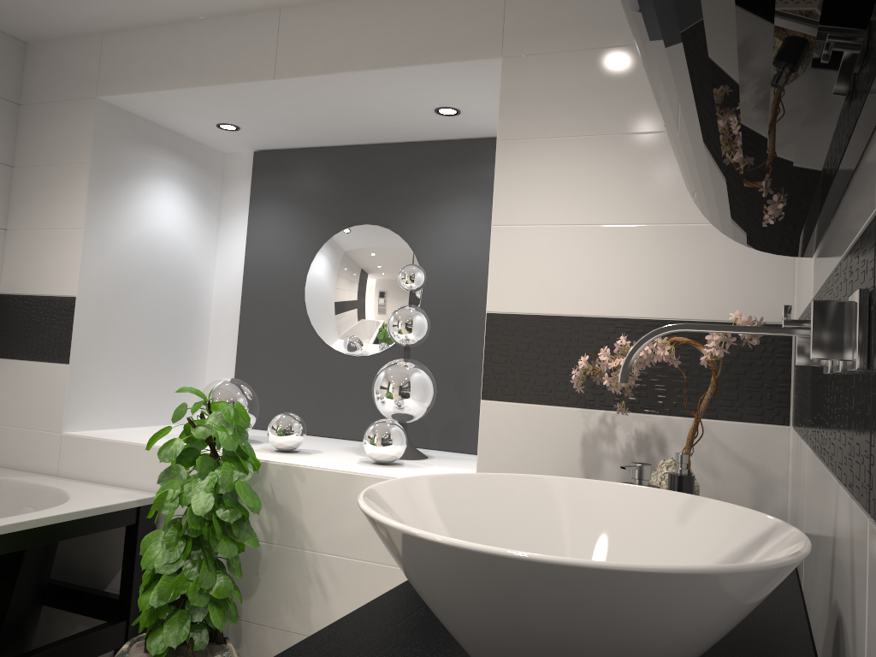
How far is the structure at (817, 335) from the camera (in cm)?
93.4
